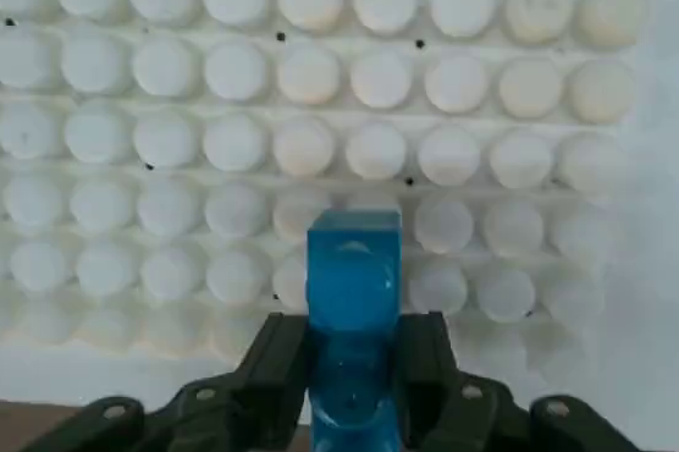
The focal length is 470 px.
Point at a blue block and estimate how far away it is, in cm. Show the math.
Position in the image: (352, 280)
Opposite edges: (313, 342), (393, 342)
Size in the image = 393 − 313 = 80 px
Real size ≈ 2.3 cm
Distance = focal length × real size ÷ size in the image = 470 × 2.3 ÷ 80 = 13.5 cm
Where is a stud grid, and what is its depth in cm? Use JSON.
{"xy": [357, 71], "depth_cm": 19.9}
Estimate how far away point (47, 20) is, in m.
0.208
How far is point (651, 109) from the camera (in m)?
0.218
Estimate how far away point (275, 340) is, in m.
0.126
